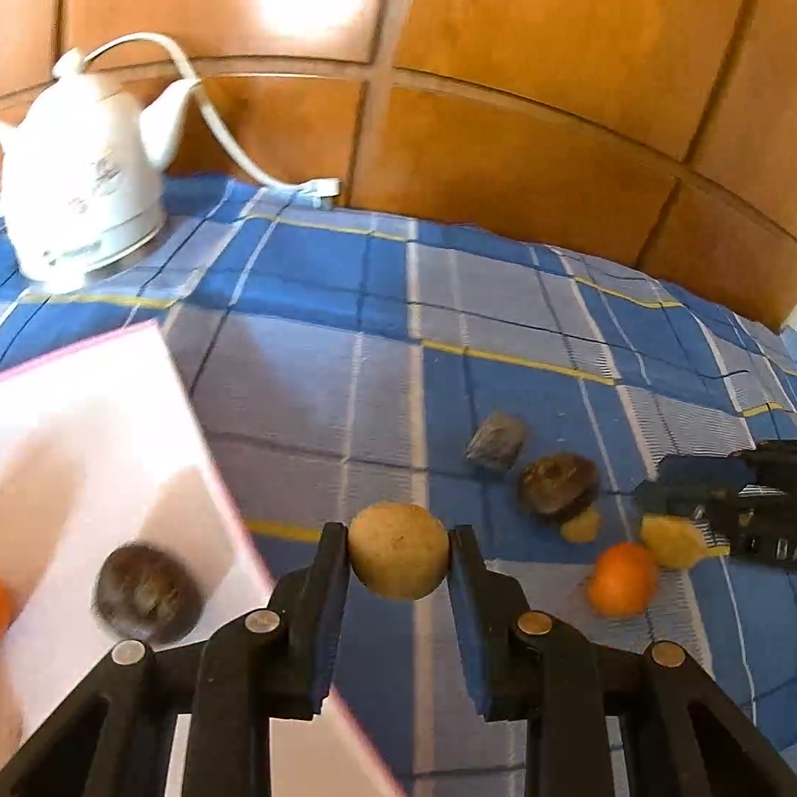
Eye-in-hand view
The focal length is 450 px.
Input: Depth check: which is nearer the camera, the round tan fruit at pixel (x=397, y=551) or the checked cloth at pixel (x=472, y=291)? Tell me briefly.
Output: The round tan fruit is nearer the lens.
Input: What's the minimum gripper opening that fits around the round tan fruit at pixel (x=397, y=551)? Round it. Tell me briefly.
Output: I'd estimate 1 inch.
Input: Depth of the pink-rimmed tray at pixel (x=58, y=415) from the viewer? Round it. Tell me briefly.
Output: 8 inches.
